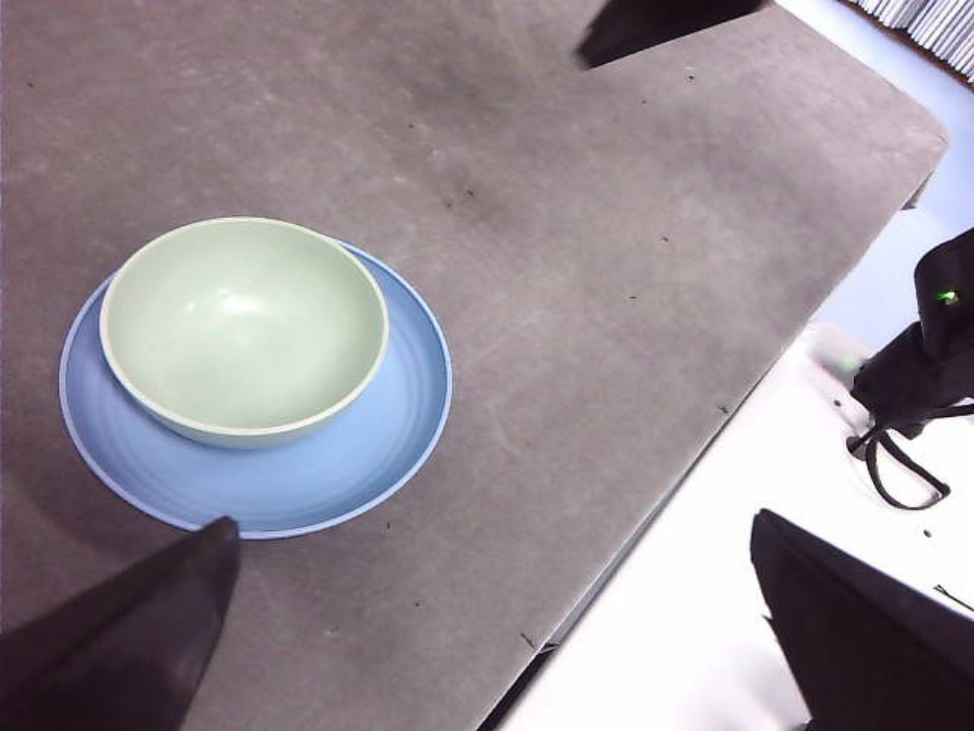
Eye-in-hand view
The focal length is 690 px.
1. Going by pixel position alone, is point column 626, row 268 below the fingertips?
No.
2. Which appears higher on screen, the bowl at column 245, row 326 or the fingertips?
The bowl at column 245, row 326.
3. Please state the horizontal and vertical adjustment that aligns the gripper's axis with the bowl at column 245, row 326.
0.147 metres to the left, 0.047 metres down.
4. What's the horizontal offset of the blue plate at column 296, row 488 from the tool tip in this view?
0.108 metres to the left.
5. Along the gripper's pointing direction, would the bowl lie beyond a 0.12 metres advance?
Yes.
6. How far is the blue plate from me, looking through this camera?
0.365 metres.
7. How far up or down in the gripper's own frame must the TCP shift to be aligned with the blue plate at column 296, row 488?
0.117 metres down.
